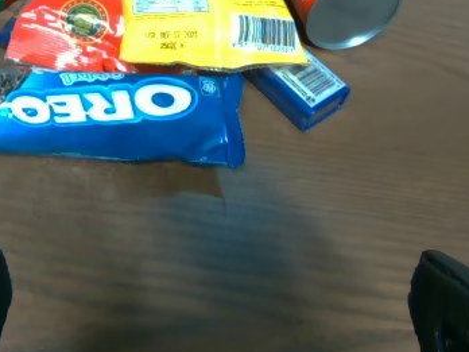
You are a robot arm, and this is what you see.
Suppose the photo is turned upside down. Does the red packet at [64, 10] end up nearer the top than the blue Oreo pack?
no
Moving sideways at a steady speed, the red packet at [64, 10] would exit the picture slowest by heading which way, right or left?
right
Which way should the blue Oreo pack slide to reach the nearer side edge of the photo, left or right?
left
